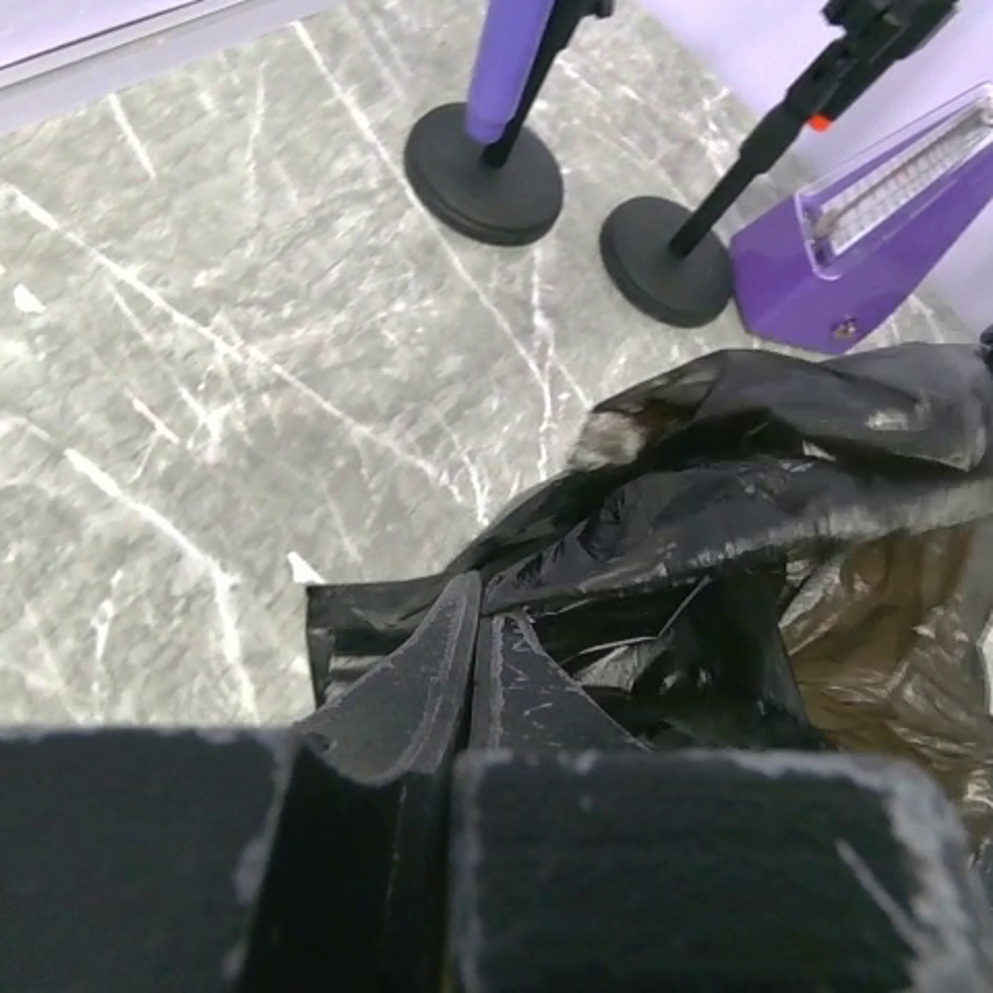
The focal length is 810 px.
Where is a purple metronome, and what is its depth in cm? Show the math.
Location: (826, 263)
Edges: (850, 162), (925, 274)
Size in the image = sqrt((925 - 850)^2 + (274 - 162)^2) = 135 px
True size: about 9.4 cm
Distance from the camera = focal length * true size / size in the image = 810 * 9.4 / 135 = 56.4 cm
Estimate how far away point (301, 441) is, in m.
0.438
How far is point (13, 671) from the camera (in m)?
0.344
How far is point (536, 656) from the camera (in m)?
0.104
